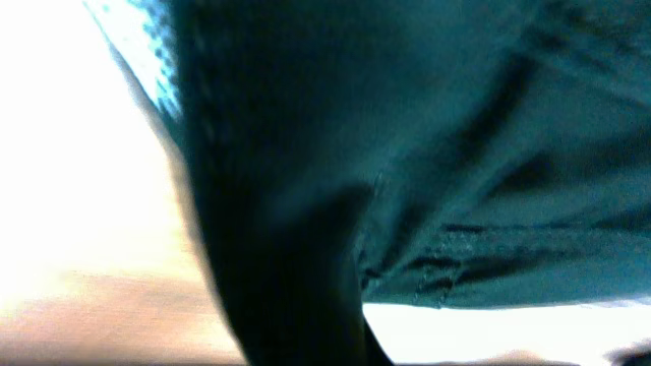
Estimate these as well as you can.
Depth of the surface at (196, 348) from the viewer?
161 millimetres
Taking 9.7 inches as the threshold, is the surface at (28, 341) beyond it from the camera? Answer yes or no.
No
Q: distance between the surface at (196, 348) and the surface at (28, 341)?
65 millimetres
